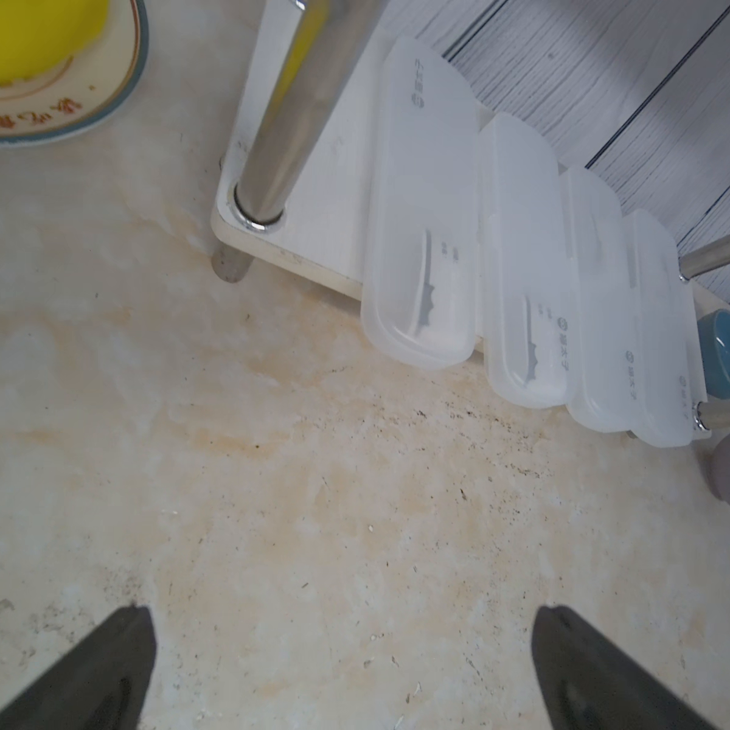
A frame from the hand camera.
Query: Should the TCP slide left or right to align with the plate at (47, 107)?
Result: left
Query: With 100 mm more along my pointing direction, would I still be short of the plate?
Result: yes
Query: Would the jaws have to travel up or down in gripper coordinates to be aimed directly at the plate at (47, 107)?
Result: up
